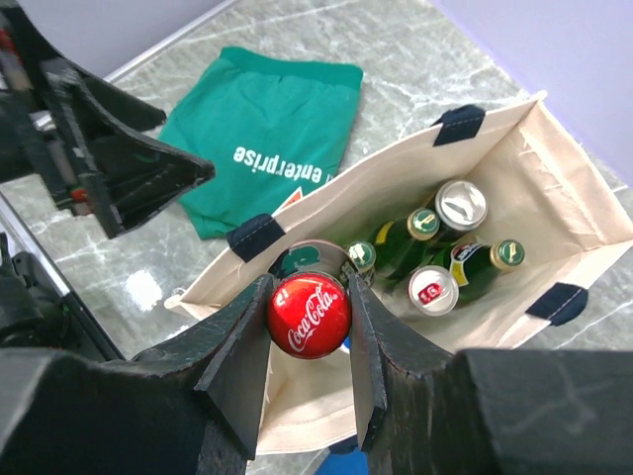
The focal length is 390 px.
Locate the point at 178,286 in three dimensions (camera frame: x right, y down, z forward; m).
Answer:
(-0.193, 0.068, 0.515)

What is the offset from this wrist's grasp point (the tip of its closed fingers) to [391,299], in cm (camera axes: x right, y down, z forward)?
(8.7, 5.9, 32.1)

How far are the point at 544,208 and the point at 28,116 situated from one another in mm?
394

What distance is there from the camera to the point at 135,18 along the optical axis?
57.5 cm

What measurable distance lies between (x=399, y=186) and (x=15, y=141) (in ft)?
1.031

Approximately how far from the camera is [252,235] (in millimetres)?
279

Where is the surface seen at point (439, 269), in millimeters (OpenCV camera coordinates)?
(121, 36, 406)

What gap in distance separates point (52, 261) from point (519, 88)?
739mm

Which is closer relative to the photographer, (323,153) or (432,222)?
(432,222)

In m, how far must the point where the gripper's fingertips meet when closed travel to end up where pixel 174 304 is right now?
0.153

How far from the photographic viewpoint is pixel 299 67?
556 millimetres

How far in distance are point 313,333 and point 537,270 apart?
1.190ft

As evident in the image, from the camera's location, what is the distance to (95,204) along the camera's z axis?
21.6cm

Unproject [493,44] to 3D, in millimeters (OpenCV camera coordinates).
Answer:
(273, -309, 621)

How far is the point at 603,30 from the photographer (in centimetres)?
48.9

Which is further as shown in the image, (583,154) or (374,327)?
(583,154)

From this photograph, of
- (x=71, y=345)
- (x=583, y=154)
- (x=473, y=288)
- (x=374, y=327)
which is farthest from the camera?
(x=71, y=345)

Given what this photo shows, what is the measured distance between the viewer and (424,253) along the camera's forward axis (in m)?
0.433

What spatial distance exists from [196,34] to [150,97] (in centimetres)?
13.2

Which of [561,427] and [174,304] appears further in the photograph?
[174,304]

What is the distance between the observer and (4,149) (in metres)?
0.207

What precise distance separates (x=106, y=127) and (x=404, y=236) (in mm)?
280

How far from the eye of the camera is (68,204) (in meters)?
0.234

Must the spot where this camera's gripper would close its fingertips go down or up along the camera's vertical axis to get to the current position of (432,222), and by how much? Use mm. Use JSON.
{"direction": "up", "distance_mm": 31}

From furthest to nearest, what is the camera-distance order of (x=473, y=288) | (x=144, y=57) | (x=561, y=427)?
1. (x=144, y=57)
2. (x=473, y=288)
3. (x=561, y=427)

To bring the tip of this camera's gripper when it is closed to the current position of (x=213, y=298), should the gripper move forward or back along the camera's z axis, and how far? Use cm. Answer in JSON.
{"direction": "forward", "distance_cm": 14.7}

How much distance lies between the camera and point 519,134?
1.128 feet
